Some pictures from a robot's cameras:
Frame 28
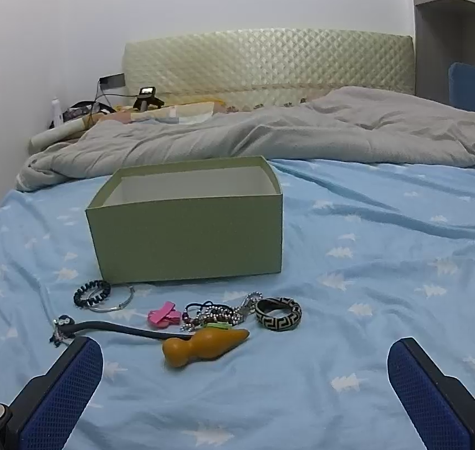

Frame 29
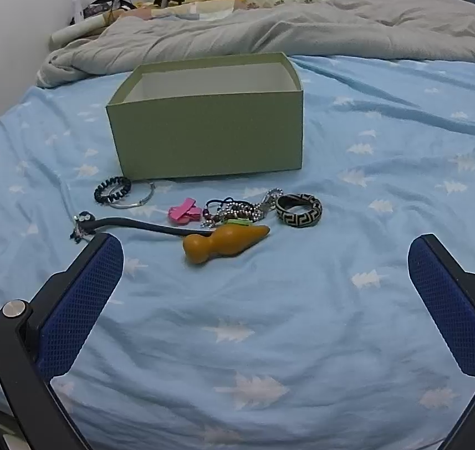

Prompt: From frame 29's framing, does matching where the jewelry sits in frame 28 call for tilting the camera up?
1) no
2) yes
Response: 2)

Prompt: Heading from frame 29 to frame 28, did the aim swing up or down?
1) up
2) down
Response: 1)

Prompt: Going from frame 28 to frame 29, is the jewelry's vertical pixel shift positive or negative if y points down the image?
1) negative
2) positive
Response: 1)

